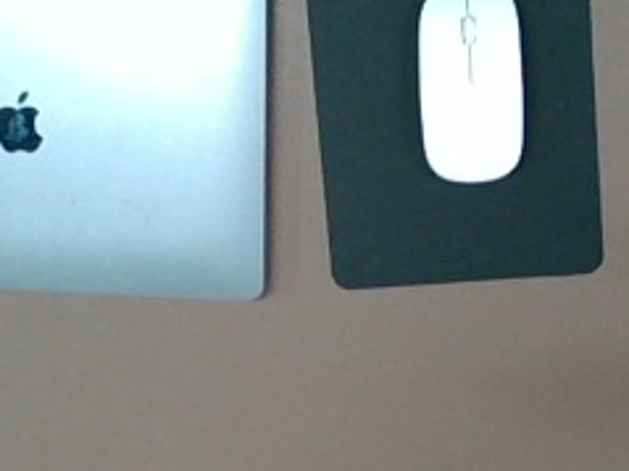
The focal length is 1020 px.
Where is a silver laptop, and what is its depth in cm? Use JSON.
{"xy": [19, 111], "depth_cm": 61.0}
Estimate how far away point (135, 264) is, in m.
0.623
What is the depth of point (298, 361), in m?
0.635
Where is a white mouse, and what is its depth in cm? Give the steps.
Location: (472, 24)
Edges: (419, 82), (522, 82)
Span in pixels = 522 - 419 = 103 px
Physical span ≈ 5.8 cm
Distance from the camera = focal length · physical span / span in pixels = 1020 · 5.8 / 103 = 57.4 cm
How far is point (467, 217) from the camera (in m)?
0.613
